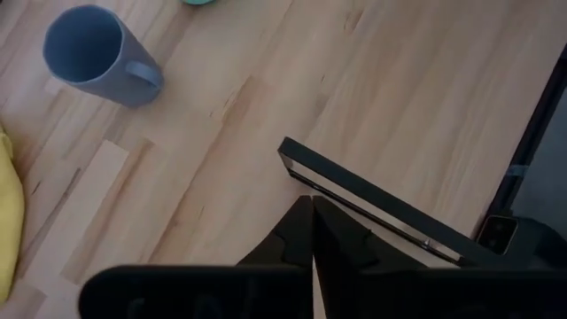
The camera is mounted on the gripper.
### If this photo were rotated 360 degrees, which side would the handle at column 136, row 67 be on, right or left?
left

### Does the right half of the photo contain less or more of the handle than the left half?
less

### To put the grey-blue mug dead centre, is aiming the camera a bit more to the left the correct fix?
yes

